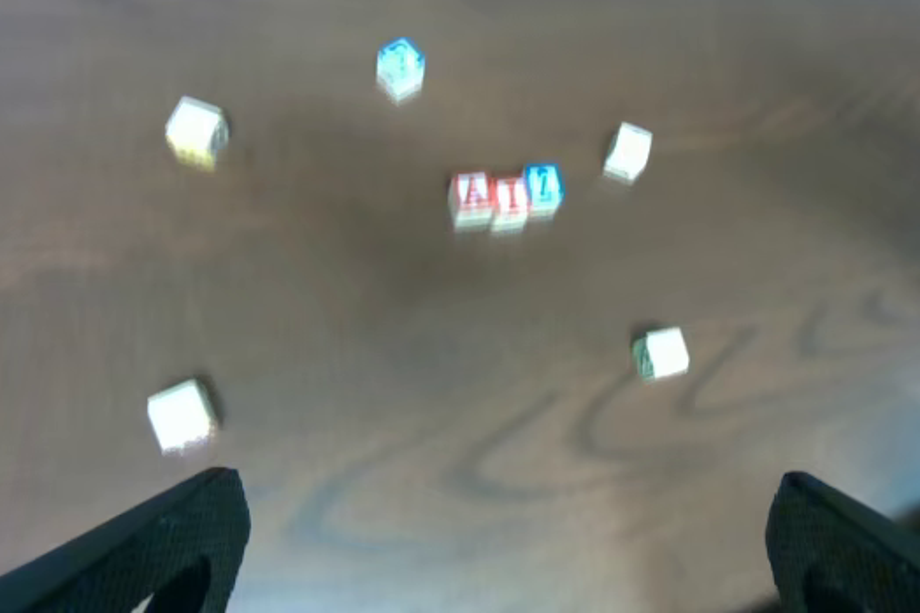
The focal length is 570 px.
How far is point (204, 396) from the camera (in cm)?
38.0
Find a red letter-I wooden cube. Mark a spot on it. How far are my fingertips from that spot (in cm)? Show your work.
Where the fingertips would meet: pixel (496, 499), depth: about 9.5 cm
Red letter-I wooden cube: pixel (469, 192), depth: about 45.3 cm
Forward = object depth - fingertip depth = 45.3 - 9.5 = 35.8 cm
Right of the fingertips: about -2.5 cm
Down from the fingertips: about -11.7 cm
Distance = sqrt(forward^2 + right^2 + down^2) = sqrt(35.8^2 + (-2.5)^2 + (-11.7)^2) = 37.7 cm
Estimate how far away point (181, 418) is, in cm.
35.5
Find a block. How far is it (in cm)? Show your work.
Pixel: (179, 411)
Edge pixels: (170, 389), (193, 444)
Span in the image = sqrt((193 - 170)^2 + (444 - 389)^2) = 60 px
True span: about 3.8 cm
Distance = focal length * true span / span in the image = 570 * 3.8 / 60 = 36.1 cm
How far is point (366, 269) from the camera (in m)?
0.45
